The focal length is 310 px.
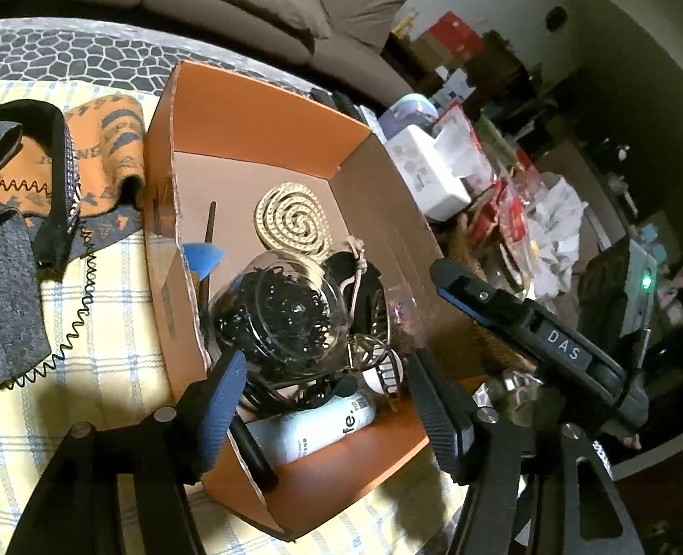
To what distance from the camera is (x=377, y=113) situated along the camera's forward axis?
1268 millimetres

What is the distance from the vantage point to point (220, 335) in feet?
0.574

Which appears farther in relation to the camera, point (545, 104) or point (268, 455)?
point (545, 104)

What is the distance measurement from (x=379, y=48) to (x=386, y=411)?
174.1 centimetres

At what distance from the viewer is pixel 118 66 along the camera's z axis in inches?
9.27

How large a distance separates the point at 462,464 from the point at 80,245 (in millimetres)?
234

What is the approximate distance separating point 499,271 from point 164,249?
48.2 centimetres

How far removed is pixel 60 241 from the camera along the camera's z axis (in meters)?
0.122

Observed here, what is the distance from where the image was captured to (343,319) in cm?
21.4

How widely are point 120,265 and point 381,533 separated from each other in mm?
304

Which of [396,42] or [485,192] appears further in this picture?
[396,42]

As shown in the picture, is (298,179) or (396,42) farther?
(396,42)

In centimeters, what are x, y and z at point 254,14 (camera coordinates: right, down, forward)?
(-24.1, -76.6, 63.7)

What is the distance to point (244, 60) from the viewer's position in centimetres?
42.3

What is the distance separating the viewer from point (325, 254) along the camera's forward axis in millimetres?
301

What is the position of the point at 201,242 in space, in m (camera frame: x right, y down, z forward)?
(-0.110, -0.028, 0.226)

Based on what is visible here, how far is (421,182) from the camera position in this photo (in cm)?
50.8

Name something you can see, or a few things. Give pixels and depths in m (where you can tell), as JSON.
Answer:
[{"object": "orange cardboard box", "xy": [253, 115], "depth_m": 0.249}, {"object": "orange patterned cloth", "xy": [112, 141], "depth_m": 0.172}, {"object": "yellow checked tablecloth", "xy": [2, 427]}, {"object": "black coiled cord", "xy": [81, 313]}, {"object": "pale cylindrical bottle", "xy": [313, 427], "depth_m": 0.186}]
